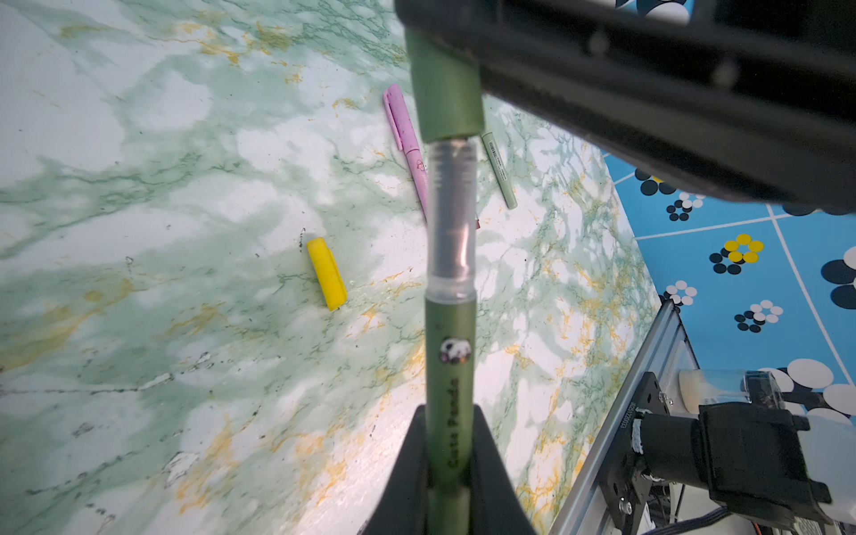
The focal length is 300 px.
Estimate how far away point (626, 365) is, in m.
0.404
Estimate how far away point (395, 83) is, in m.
0.268
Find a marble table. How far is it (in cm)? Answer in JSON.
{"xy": [138, 232], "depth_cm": 14.1}
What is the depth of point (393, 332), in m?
0.208
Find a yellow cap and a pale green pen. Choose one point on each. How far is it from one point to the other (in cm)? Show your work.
Yellow cap: at (327, 273), depth ~ 18.0 cm
Pale green pen: at (500, 168), depth ~ 32.5 cm
Gap across the image ~ 16.0 cm
Depth gap = 32.5 - 18.0 = 14.5 cm
Total distance = sqrt(gap across the image**2 + depth gap**2) = sqrt(16.0**2 + 14.5**2) = 21.6 cm
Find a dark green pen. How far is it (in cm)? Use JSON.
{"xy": [450, 361], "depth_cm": 6.4}
